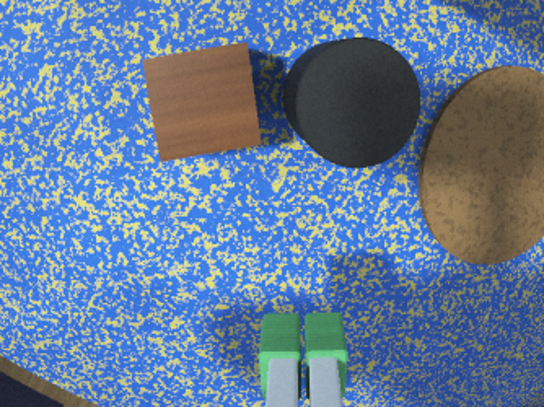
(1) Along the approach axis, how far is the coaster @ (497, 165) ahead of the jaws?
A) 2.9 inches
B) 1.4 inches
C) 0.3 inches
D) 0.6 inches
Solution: A
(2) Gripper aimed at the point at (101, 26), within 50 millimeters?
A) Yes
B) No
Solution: B
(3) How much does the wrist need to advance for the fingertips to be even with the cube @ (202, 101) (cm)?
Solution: 2.9 centimeters.
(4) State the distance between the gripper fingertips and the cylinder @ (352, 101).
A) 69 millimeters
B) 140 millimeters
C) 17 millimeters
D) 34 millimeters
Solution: A
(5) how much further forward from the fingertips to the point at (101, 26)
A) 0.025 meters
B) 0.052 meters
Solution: B
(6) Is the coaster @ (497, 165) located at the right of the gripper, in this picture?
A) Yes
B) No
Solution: A
